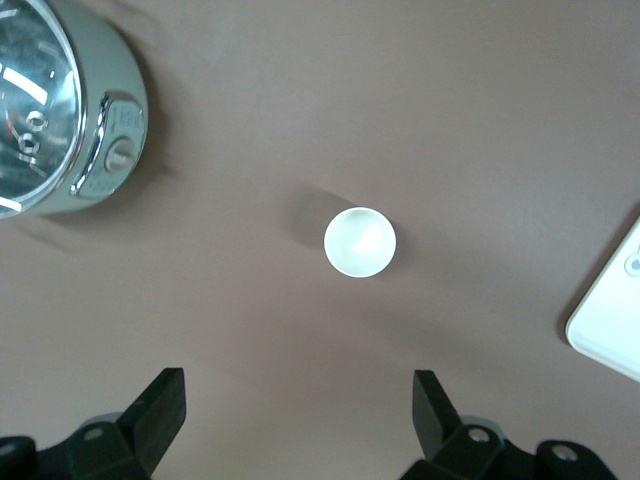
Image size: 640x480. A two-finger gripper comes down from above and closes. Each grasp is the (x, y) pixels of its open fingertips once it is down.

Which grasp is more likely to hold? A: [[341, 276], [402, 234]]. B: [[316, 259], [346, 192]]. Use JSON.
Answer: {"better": "A", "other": "slips"}

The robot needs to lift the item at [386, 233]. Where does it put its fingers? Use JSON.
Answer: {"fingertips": [[321, 244], [395, 227]]}

